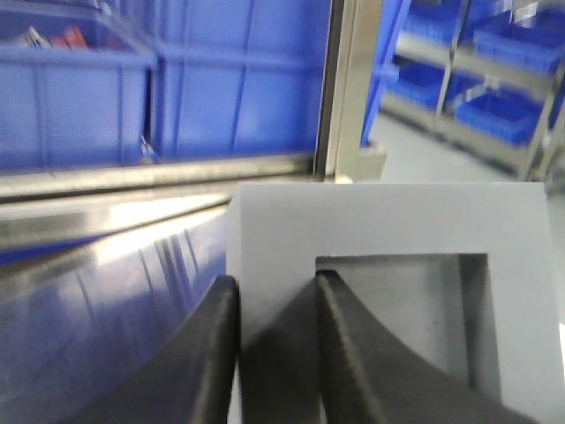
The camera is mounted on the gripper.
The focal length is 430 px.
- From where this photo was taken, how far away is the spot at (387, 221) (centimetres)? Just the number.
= 11
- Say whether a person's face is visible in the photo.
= No, there is no face visible in the photo.
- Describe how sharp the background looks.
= The background is blurry and out of focus.
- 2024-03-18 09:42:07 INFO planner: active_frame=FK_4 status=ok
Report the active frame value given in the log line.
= FK_4
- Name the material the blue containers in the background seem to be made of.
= Plastic
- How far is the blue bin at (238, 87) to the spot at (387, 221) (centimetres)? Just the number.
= 60
